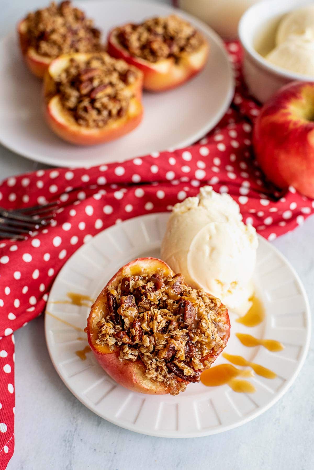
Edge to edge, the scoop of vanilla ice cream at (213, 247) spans 5.3 cm.
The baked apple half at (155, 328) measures 7.0 cm across.
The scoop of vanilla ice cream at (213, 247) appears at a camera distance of 39.2 cm.
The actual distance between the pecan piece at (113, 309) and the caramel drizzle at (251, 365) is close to 8.3 cm.
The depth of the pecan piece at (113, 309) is 35.8 cm.
